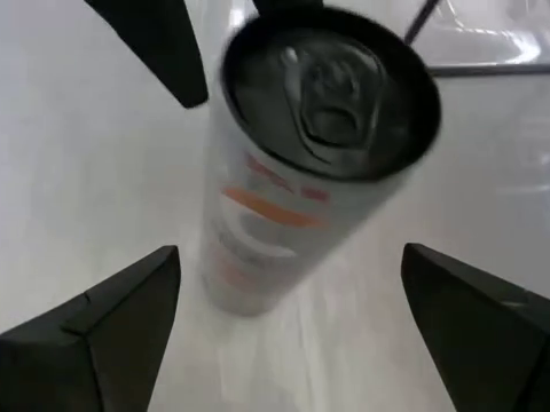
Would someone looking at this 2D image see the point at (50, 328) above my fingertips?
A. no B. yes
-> A.
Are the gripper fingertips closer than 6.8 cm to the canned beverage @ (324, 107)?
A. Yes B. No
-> A.
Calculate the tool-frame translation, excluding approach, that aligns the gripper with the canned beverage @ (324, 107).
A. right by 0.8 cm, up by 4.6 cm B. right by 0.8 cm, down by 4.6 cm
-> A.
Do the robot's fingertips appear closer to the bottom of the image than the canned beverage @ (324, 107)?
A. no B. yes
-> B.
